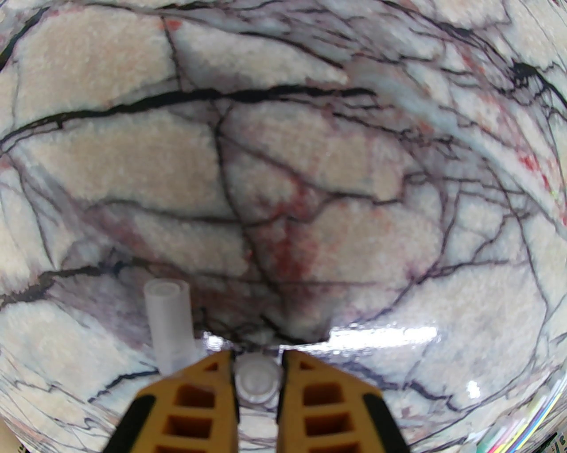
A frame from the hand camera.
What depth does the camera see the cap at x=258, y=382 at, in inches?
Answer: 2.8
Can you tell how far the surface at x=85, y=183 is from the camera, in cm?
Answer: 9.3
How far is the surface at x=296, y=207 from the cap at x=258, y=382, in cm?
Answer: 5.3
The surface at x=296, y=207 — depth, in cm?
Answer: 8.9
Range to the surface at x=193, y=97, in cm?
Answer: 8.4
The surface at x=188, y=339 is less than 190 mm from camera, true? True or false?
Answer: True.
